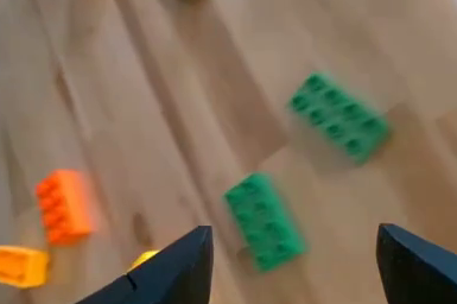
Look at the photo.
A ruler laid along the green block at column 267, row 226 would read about 6.2 cm.
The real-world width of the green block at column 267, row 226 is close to 3.5 cm.
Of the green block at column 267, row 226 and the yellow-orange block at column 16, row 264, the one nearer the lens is the green block.
